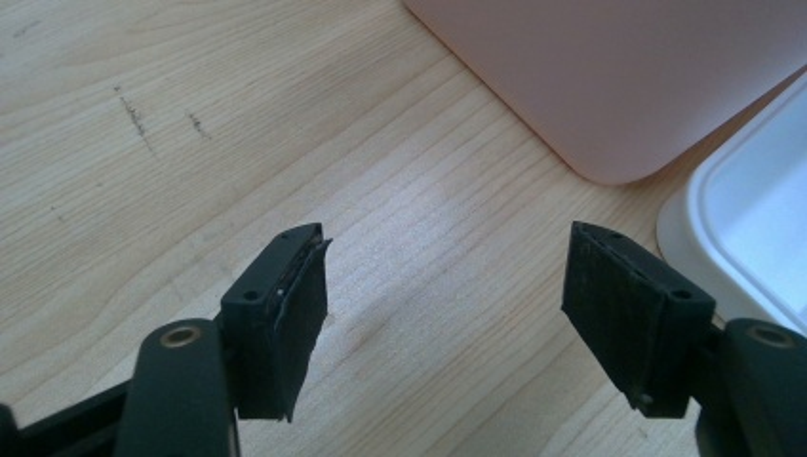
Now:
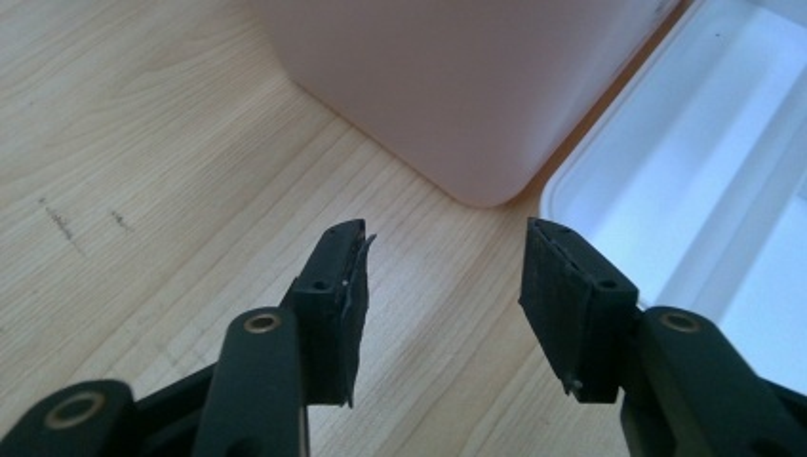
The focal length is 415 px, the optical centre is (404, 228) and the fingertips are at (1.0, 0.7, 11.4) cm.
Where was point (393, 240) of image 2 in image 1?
[495, 202]
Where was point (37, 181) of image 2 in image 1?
[114, 67]
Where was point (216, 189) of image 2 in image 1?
[305, 110]
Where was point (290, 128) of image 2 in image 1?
[395, 58]
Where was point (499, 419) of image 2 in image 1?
[591, 420]
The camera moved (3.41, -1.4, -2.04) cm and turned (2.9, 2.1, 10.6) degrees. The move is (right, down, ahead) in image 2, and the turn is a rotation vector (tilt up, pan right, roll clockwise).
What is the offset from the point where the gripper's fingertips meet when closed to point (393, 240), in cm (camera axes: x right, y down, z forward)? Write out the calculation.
Match in image 1: (495, 202)
Lens distortion: small
Without the rotation = (495, 202) rotated by (-2.9, -2.1, -10.6) degrees = (475, 208)
Disparity in x = 475 - 393 = 82 px
Pixels from centre = 475 - 404 = 71 px
Depth = (focal length * move right - pixels from centre * move ahead) / disparity = (415 * 3.41 - 71 * (-2.04)) / 82 = (1415.15 - (-144.84)) / 82 = 1559.99 / 82 = 19.0 cm
Right of the camera = (x - centre x) * depth / focal length = (393 - 404) * 19.0 / 415 = -0.5 cm
Down from the camera = (y - centre y) * depth / focal length = (240 - 228) * 19.0 / 415 = 0.5 cm
From the fingertips = (right, down, depth) - fingertips = (-0.5, 0.5, 19.0) - (1.0, 0.7, 11.4) = (-1.5, -0.2, 7.6) cm
Between the fingers? no
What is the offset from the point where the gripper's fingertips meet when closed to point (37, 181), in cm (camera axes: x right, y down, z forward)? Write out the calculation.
Match in image 1: (114, 67)
Lens distortion: small
Without the rotation = (114, 67) rotated by (-2.9, -2.1, -10.6) degrees = (72, 144)
Disparity in y = 144 - 181 = -37 px
Pixels from centre = 144 - 228 = -84 px
Depth = (focal length * move down - pixels from centre * move ahead) / disparity = (415 * (-1.4) - (-84) * (-2.04)) / (-37) = (-581 - 171.36) / (-37) = -752.36 / (-37) = 20.3 cm
Right of the camera: about -18.2 cm
Down from the camera: about -2.3 cm
From the fingertips = (right, down, depth) - fingertips = (-18.2, -2.3, 20.3) - (1.0, 0.7, 11.4) = (-19.2, -3.0, 8.9) cm
Between the fingers? no
